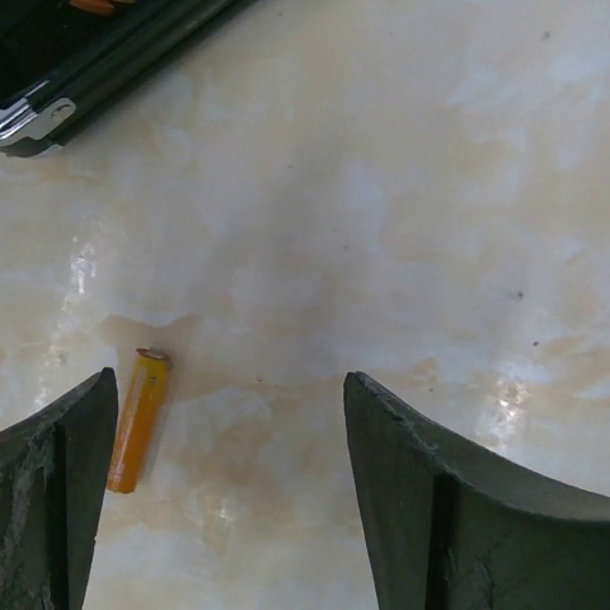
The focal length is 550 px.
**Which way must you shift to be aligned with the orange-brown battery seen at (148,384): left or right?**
From what I can see, left.

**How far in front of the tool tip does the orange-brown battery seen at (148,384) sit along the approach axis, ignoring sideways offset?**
Looks like 0.7 centimeters.

